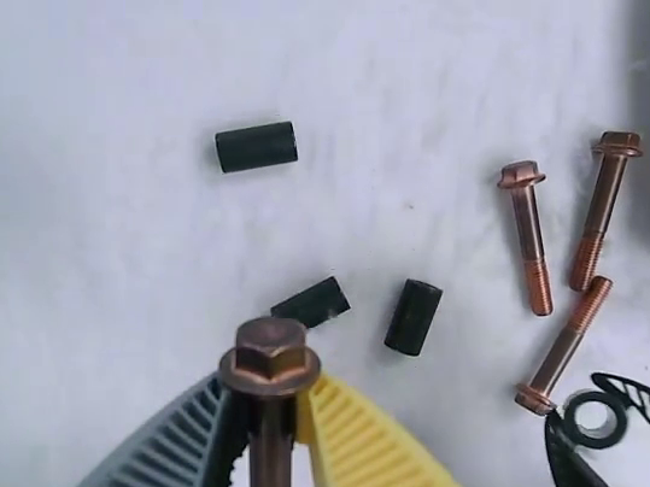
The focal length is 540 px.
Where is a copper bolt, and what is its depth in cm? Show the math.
Location: (533, 394)
Edges: (530, 409), (597, 276)
Apparent span = sqrt((597 - 530)^2 + (409 - 276)^2) = 149 px
Physical span ≈ 7.2 cm
Distance from the camera = focal length * physical span / apparent span = 540 * 7.2 / 149 = 26.1 cm
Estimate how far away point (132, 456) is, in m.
0.10
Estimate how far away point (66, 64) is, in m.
0.26
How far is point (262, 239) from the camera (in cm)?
26.5
